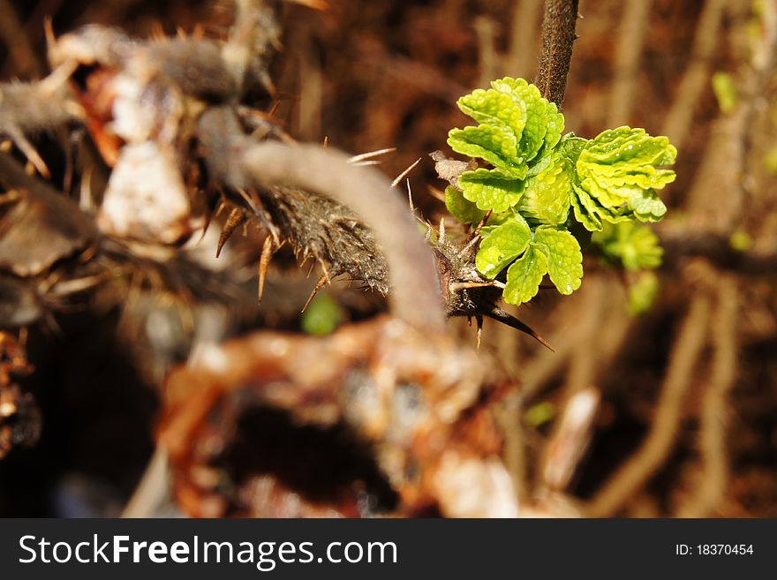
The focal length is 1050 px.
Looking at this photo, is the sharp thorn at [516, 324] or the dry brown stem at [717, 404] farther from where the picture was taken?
the dry brown stem
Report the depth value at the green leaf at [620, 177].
roughly 10.4 cm
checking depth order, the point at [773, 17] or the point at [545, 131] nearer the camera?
the point at [545, 131]
